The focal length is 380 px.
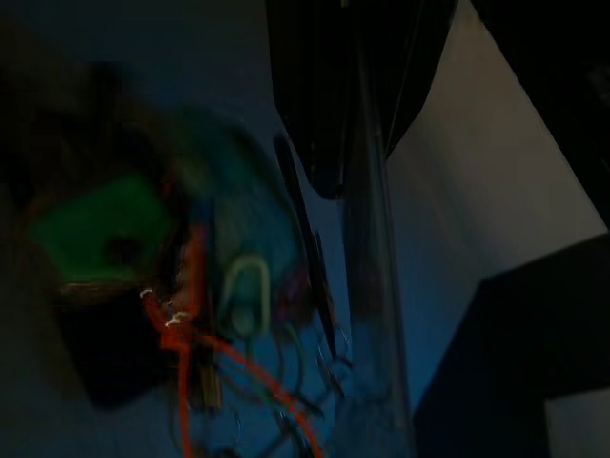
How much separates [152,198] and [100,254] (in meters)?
0.028

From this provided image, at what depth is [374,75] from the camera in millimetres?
68

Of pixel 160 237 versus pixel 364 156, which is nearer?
pixel 364 156

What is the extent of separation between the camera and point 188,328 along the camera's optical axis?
0.133 meters

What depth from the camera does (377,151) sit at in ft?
0.218

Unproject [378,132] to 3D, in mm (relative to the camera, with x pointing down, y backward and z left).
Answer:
(-18, -67, -13)

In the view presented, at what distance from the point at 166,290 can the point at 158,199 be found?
3.4cm

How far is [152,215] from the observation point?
0.135 meters

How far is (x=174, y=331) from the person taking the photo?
0.426 feet

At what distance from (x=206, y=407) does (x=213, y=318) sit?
0.032 m

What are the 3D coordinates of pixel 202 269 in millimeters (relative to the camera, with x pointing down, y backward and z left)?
(12, -140, 38)

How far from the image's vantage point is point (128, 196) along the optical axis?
0.132 meters

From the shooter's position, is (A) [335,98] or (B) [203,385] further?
(B) [203,385]

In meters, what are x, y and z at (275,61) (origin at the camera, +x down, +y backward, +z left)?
(-0.033, -0.072, 0.005)

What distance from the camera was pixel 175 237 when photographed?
0.138 m

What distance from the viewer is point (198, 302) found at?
13.7 centimetres

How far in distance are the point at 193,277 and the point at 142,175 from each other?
43mm

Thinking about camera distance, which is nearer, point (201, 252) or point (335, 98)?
point (335, 98)

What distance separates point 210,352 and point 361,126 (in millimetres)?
104

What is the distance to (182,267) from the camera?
0.136 m
